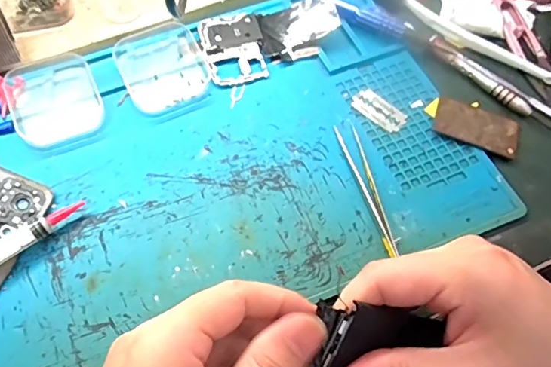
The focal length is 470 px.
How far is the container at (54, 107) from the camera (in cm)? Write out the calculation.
Opposite edges: (9, 115), (99, 90)
Real size ≈ 6.9 cm
Size in the image = √((99 - 9)² + (115 - 90)²) = 93 px
Distance from the camera = focal length × real size / size in the image = 470 × 6.9 / 93 = 34.9 cm
